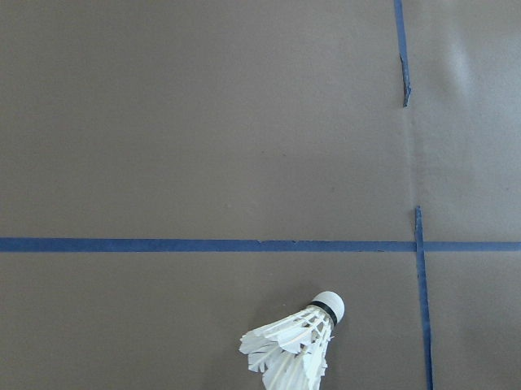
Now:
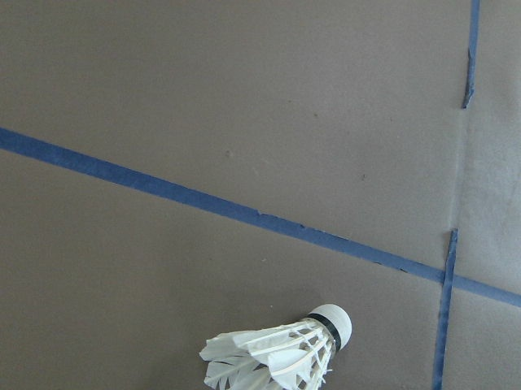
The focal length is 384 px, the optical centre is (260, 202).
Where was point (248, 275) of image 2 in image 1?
[262, 287]
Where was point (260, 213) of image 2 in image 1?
[260, 241]
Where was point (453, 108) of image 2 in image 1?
[396, 109]
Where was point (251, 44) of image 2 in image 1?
[222, 118]
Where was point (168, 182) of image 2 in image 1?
[190, 240]
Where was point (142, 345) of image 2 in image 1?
[202, 354]
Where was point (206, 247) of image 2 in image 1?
[228, 277]
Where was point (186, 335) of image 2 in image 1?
[230, 340]
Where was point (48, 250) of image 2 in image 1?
[126, 308]
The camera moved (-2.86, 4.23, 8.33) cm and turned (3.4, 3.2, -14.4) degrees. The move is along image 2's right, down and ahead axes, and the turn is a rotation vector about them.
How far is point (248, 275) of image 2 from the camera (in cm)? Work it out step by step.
Same point in image 1: (262, 287)
Lens distortion: small
With the camera's turn undone = (262, 287) rotated by (-3.4, -3.2, 14.4) degrees = (216, 306)
Disparity in x = 216 − 248 = -32 px
Pixels from centre = 216 − 260 = -44 px
Depth = (focal length × move right − pixels from centre × move ahead) ÷ disparity = (384 × (-2.86) − (-44) × 8.33) ÷ (-32) = (-1098.24 − (-366.52)) ÷ (-32) = -731.72 ÷ (-32) = 22.9 cm
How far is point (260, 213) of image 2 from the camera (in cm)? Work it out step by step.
Same point in image 1: (260, 241)
Lens distortion: small
With the camera's turn undone = (260, 241) rotated by (-3.4, -3.2, 14.4) degrees = (226, 260)
Disparity in y = 260 − 213 = 47 px
Pixels from centre = 260 − 202 = 58 px
Depth = (focal length × move down − pixels from centre × move ahead) ÷ disparity = (384 × 4.23 − 58 × 8.33) ÷ 47 = (1624.32 − 483.14) ÷ 47 = 1141.18 ÷ 47 = 24.3 cm
